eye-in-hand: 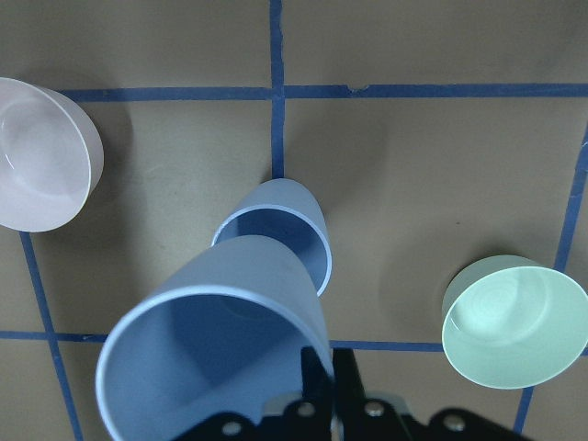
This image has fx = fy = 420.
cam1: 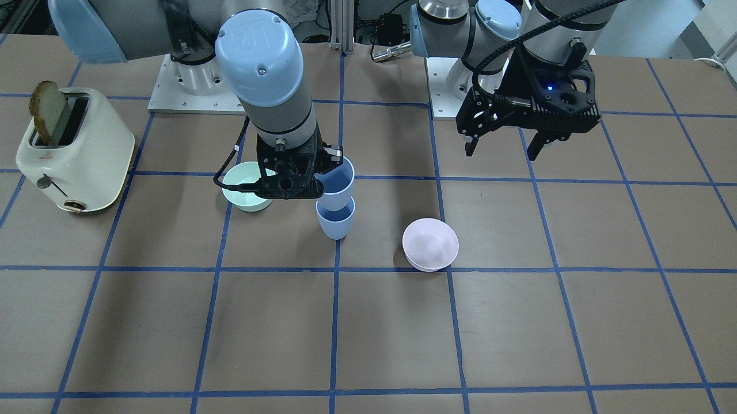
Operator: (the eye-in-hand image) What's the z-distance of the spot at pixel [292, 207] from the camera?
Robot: About 0.26 meters
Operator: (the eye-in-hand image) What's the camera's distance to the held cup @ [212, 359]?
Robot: About 0.21 meters
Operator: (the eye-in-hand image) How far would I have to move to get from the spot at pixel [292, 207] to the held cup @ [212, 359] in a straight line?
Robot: About 0.10 meters
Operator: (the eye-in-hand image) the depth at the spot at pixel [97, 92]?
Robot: About 0.34 meters
